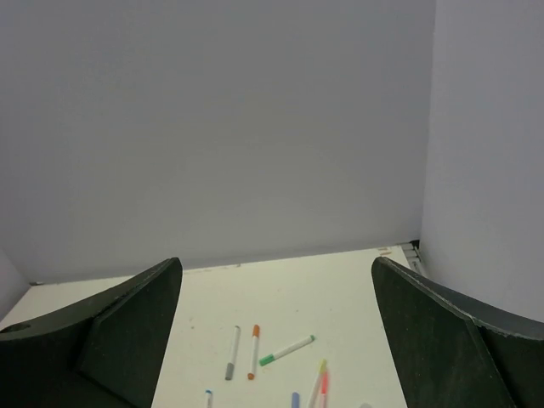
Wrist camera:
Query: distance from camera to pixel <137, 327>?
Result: 10.1 centimeters
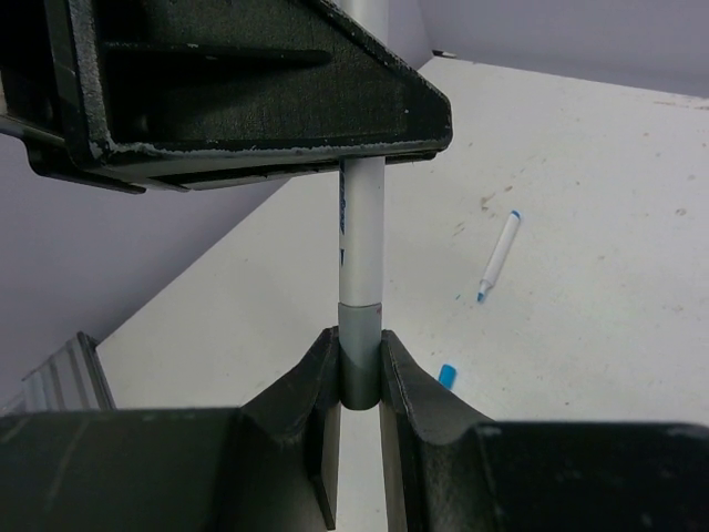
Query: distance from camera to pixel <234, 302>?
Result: 54.5 centimeters
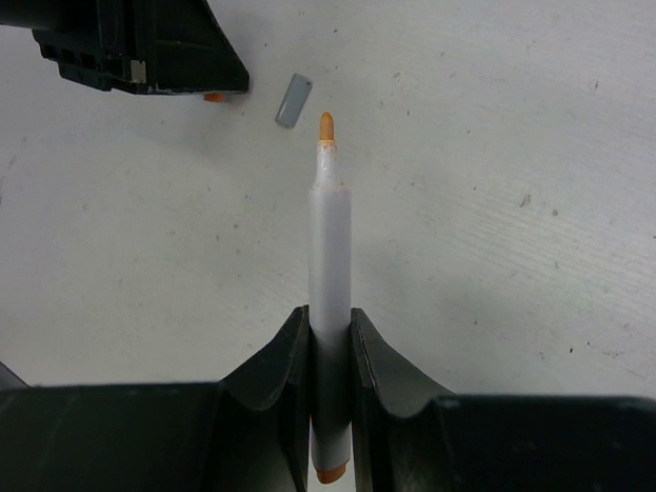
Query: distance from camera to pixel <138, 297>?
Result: 29.1 centimeters
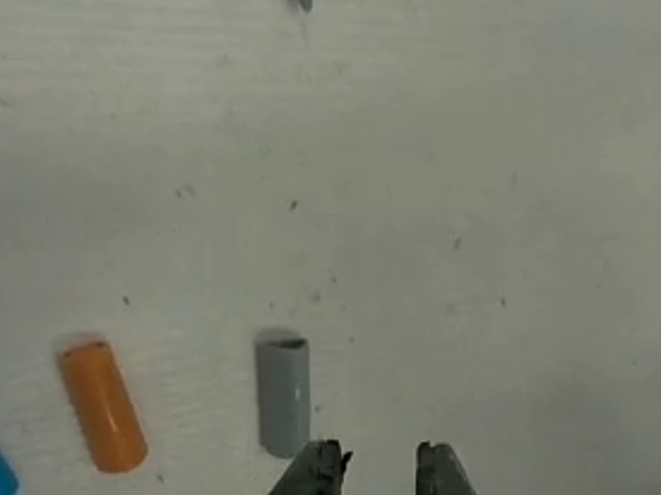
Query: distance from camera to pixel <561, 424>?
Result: 28.9 centimeters
